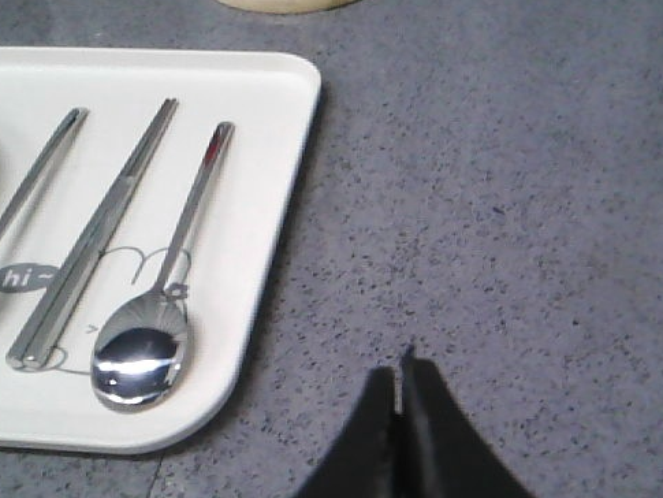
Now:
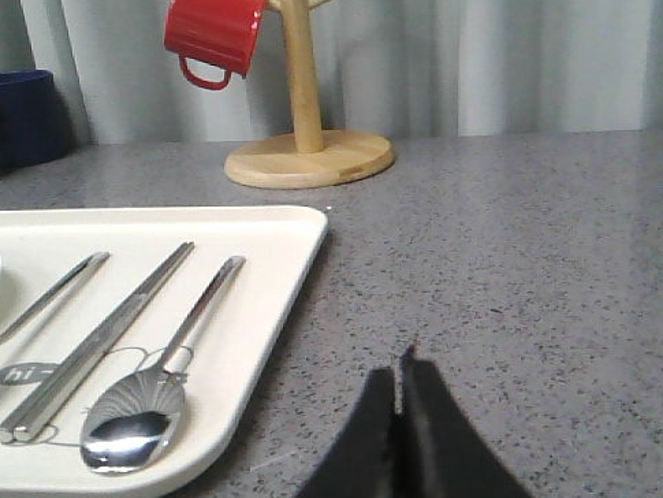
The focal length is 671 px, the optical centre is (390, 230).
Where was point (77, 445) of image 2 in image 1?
[87, 373]
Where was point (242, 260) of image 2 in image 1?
[232, 128]
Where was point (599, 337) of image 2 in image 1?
[600, 251]
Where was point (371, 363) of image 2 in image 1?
[370, 277]
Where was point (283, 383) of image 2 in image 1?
[284, 300]
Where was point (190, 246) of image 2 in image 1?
[174, 104]
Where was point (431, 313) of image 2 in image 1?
[431, 212]
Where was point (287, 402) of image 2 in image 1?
[289, 325]
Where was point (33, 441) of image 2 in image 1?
[44, 367]
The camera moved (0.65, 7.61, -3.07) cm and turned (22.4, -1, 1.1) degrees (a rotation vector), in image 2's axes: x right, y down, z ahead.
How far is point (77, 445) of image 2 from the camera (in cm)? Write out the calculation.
Same point in image 1: (87, 373)
Lens distortion: small
With the camera's turn undone = (87, 373) rotated by (-22.4, 1, -1.1) degrees = (52, 694)
Parallax in y = 694 - 445 = 249 px
Pixels from centre = 694 - 230 = 464 px
Depth = (focal length · move down - pixels from centre · move ahead) / parallax = (671 · 7.61 - 464 · (-3.07)) / 249 = (5106.31 - (-1424.48)) / 249 = 6530.79 / 249 = 26.2 cm
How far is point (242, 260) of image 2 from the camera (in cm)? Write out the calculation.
Same point in image 1: (232, 128)
Lens distortion: small
With the camera's turn undone = (232, 128) rotated by (-22.4, 1, -1.1) degrees = (242, 397)
Parallax in y = 397 - 260 = 137 px
Pixels from centre = 397 - 230 = 167 px
Depth = (focal length · move down - pixels from centre · move ahead) / parallax = (671 · 7.61 - 167 · (-3.07)) / 137 = (5106.31 - (-512.69)) / 137 = 5619 / 137 = 41.0 cm
